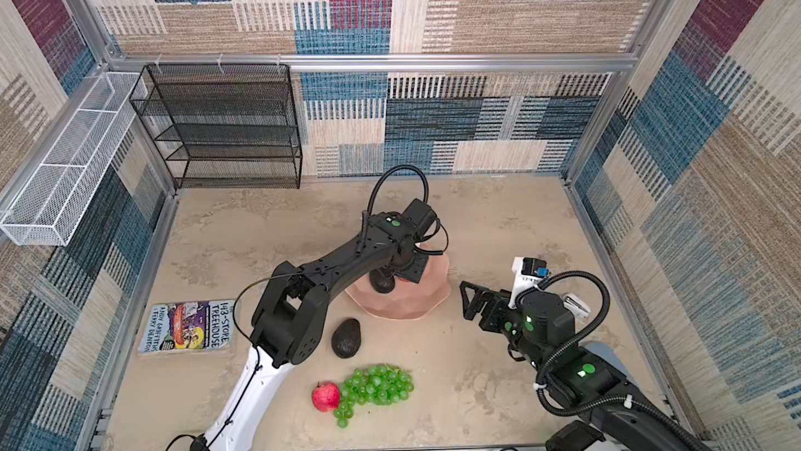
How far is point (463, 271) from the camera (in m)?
1.03
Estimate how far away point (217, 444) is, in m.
0.64
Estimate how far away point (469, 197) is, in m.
1.19
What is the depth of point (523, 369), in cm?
87.9
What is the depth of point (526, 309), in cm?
61.2
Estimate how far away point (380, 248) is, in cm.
68.8
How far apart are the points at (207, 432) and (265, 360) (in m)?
0.17
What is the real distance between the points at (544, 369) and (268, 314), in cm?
40.1
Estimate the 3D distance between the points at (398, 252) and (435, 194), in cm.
49.2
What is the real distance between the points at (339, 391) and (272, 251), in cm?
40.3
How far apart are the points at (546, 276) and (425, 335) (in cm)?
33.9
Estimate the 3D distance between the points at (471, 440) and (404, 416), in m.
0.13
